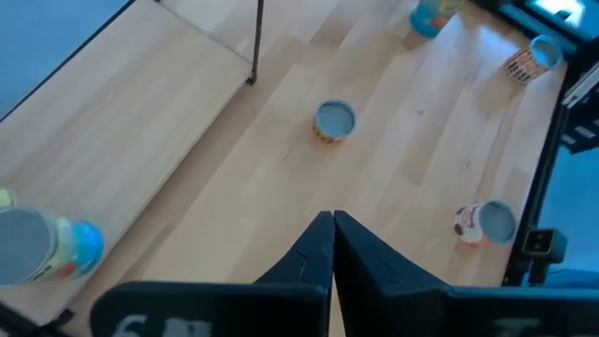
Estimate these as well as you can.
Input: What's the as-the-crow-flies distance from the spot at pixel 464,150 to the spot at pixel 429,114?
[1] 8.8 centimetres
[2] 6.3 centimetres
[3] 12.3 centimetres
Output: 1
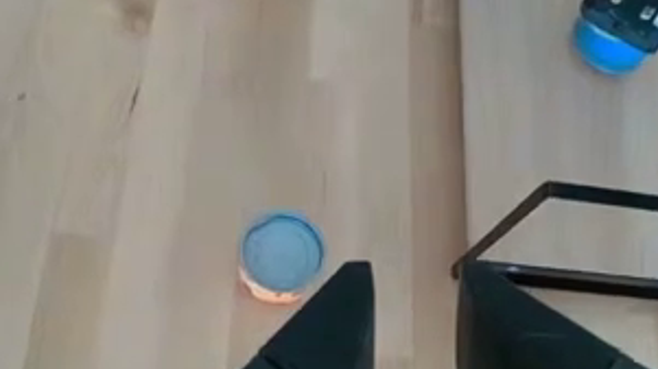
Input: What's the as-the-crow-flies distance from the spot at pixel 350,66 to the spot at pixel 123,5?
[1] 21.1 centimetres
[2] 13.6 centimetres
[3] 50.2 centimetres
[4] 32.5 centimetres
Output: 1
